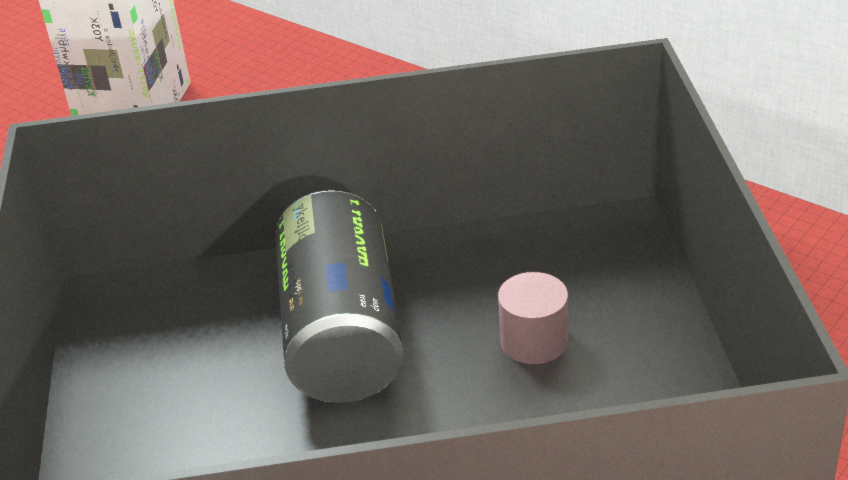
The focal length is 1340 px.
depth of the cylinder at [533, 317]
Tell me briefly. Approximately 75.2 cm.
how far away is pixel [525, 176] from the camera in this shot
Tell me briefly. Roughly 86.5 cm from the viewpoint.
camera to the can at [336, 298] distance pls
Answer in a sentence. The can at [336, 298] sits about 73.1 cm away.
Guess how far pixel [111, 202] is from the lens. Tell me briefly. Estimated at 83.6 cm.
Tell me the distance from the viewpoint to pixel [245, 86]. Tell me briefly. Maybe 103.8 cm.
